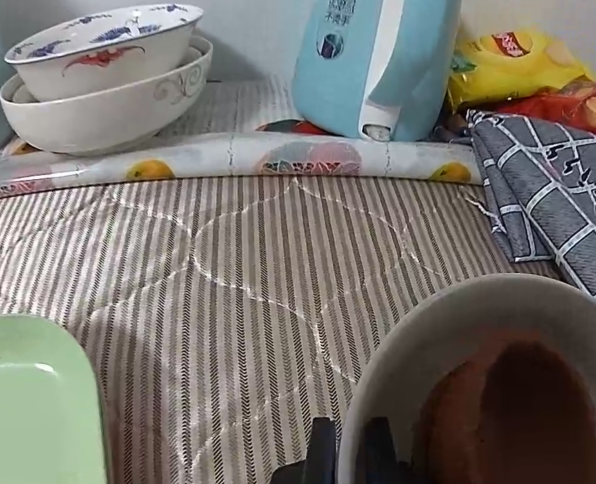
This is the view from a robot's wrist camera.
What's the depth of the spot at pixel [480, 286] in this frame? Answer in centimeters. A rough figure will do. About 11 cm
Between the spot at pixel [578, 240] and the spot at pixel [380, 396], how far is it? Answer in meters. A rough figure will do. About 0.24 m
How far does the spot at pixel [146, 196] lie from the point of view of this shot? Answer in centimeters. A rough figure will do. About 31 cm
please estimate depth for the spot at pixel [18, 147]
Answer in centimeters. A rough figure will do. About 36 cm
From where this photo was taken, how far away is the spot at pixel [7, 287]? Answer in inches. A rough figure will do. About 10 in
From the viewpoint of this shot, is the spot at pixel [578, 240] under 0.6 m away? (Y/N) Y
